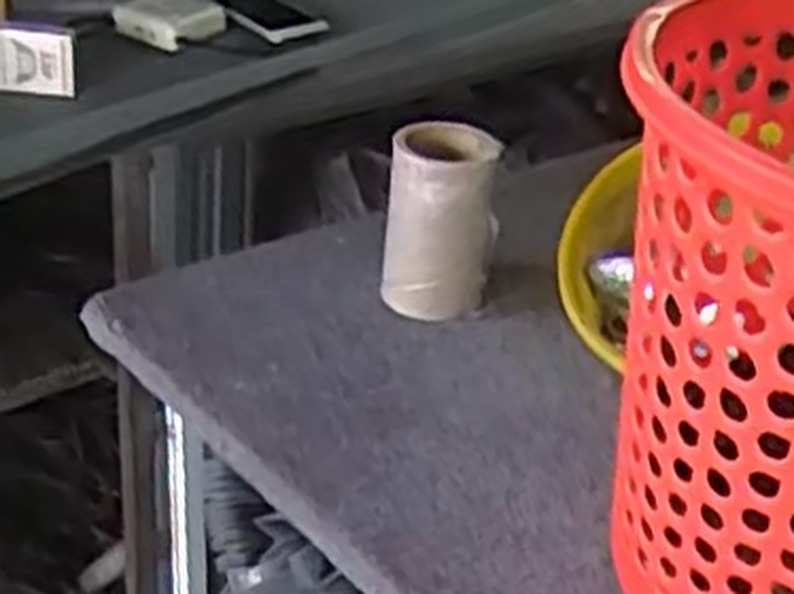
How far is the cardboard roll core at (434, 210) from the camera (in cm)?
77.1
